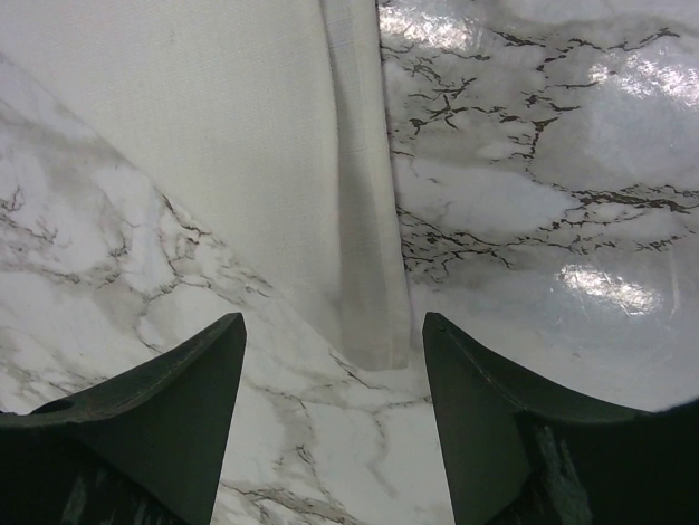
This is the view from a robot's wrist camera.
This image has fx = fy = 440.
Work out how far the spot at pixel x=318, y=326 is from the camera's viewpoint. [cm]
approx. 20.9 cm
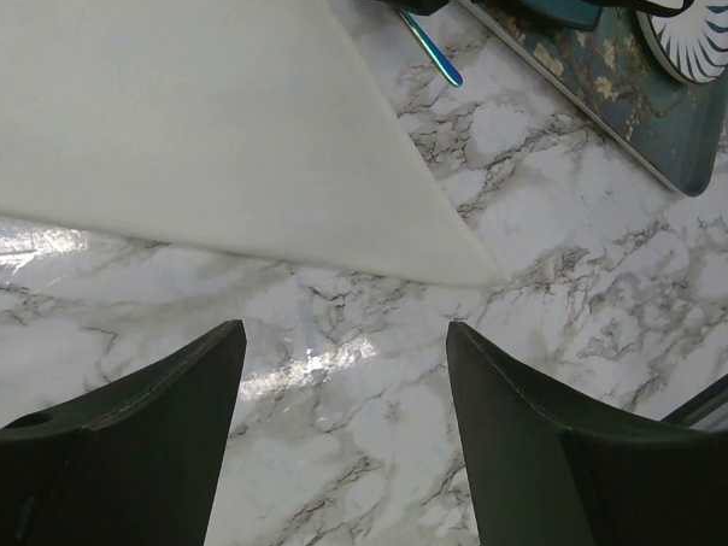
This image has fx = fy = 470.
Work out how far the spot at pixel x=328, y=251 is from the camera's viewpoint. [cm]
approx. 31.9 cm
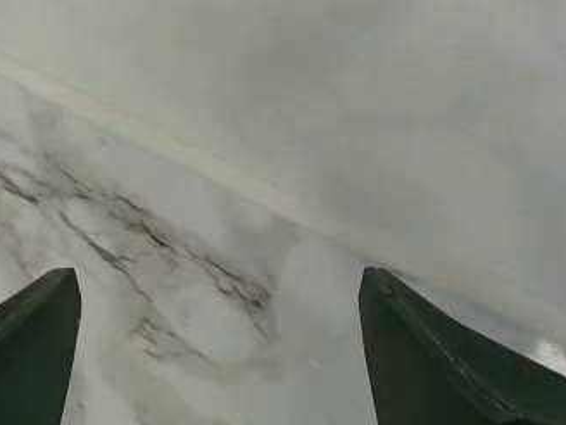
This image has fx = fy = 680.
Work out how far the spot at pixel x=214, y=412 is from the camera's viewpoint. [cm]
approx. 25.1 cm
